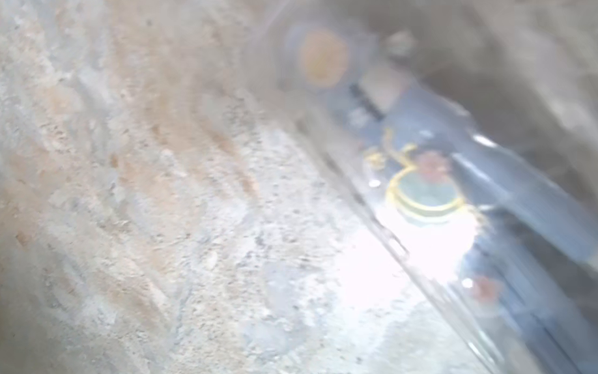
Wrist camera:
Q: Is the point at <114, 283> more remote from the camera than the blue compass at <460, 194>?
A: yes
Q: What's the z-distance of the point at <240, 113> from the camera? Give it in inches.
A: 4.7 inches
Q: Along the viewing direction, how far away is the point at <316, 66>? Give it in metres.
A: 0.102 metres
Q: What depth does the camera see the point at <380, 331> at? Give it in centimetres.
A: 13.1 centimetres
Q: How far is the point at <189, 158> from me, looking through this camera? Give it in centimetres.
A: 13.6 centimetres
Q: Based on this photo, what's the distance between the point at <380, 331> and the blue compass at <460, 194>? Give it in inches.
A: 2.0 inches
